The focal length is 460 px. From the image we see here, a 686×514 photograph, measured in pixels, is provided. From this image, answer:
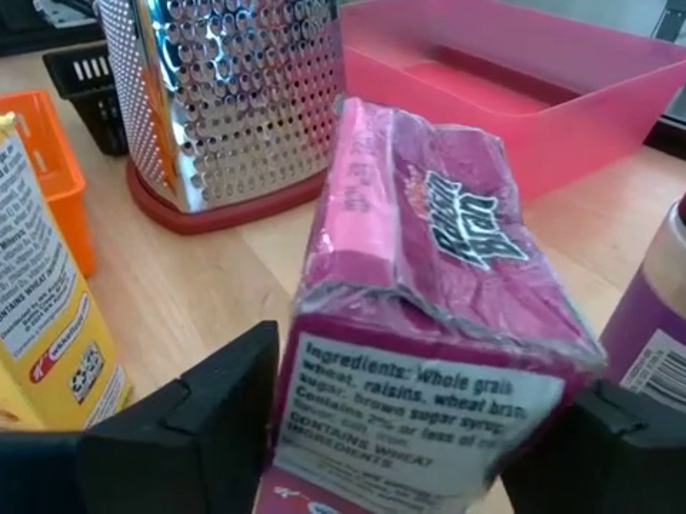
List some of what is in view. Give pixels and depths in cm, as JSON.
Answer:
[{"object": "pink carton", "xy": [438, 309], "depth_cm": 6.5}]

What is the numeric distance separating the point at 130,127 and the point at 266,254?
11.1 cm

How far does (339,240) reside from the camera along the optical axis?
70 mm

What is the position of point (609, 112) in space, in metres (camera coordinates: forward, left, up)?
(0.277, -0.156, 0.085)

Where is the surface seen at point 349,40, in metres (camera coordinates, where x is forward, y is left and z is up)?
(0.434, -0.006, 0.203)

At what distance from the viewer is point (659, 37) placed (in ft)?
7.606

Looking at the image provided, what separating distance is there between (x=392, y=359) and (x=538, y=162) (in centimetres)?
23.7

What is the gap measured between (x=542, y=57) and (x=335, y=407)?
15.96 inches

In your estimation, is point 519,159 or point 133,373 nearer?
point 133,373

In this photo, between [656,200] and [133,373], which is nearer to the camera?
[133,373]

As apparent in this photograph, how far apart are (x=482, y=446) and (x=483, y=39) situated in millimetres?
444

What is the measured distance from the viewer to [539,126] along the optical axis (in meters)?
0.242

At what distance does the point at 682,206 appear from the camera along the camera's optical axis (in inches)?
5.14

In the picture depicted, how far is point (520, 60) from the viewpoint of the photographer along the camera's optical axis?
409 mm

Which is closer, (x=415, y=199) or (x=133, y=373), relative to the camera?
(x=415, y=199)

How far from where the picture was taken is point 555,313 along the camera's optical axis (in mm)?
70

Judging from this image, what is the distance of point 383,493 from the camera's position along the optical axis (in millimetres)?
82

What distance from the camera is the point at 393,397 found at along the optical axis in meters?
0.069
